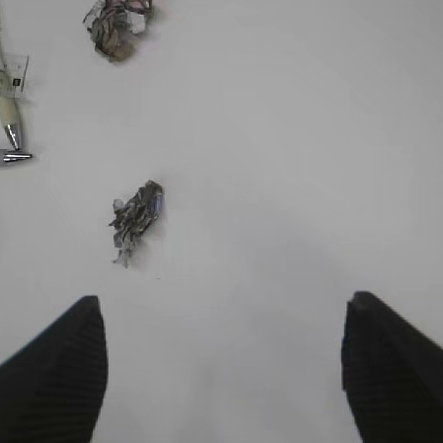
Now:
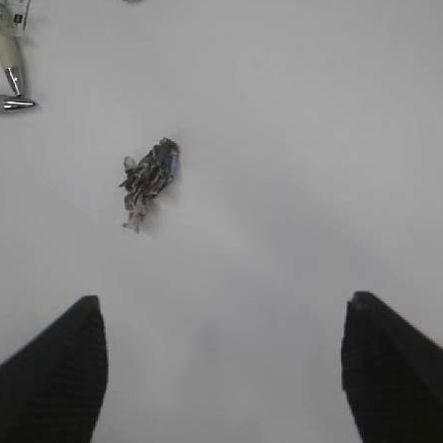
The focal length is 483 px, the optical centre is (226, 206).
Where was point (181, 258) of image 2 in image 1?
[167, 289]
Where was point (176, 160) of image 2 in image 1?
[160, 199]
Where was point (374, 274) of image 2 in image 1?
[345, 296]
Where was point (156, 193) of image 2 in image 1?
[142, 230]
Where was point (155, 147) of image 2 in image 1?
[140, 189]
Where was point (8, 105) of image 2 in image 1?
[7, 158]
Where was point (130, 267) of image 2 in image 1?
[121, 301]
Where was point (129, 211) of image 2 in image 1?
[119, 248]
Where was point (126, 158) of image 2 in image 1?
[115, 200]
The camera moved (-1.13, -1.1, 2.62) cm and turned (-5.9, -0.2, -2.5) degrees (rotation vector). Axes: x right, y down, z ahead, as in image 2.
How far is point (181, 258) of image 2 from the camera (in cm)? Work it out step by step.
In image 1: (167, 289)
Lens distortion: small
With the camera's turn undone = (167, 289) rotated by (5.9, 0.2, 2.5) degrees = (167, 236)
Disparity in y = 236 - 258 = -22 px
Pixels from centre = 236 - 206 = 30 px
Depth = (focal length · move down - pixels from centre · move ahead) / disparity = (483 · (-1.1) - 30 · 2.62) / (-22) = (-531.3 - 78.6) / (-22) = -609.9 / (-22) = 27.7 cm
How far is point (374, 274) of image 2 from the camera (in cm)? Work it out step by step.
In image 1: (345, 296)
Lens distortion: small
With the camera's turn undone = (345, 296) rotated by (5.9, 0.2, 2.5) degrees = (342, 250)
Disparity in x = 342 - 374 = -32 px
Pixels from centre = 342 - 226 = 116 px
Depth = (focal length · move right - pixels from centre · move ahead) / disparity = (483 · (-1.13) - 116 · 2.62) / (-32) = (-545.79 - 303.92) / (-32) = -849.71 / (-32) = 26.6 cm
